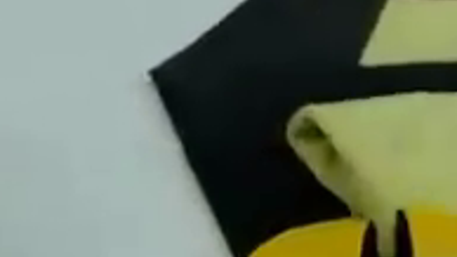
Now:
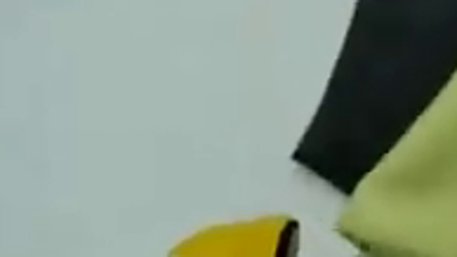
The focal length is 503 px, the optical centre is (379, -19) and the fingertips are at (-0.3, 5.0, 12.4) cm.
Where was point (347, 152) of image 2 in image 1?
[191, 93]
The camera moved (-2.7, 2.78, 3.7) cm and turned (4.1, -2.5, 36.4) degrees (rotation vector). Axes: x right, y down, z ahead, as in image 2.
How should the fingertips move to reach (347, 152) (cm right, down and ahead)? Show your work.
Same point in image 1: (191, 93)
Lens distortion: too large to triangulate
Estimated depth ≈ 16.2 cm
Right of the camera ≈ -1.1 cm
Down from the camera ≈ 5.7 cm
Offset = (right, down, depth) - fingertips = (-1.1, 5.7, 16.2) - (-0.3, 5.0, 12.4) = (-0.8, 0.7, 3.8) cm
Is that point where the fingertips would close? no
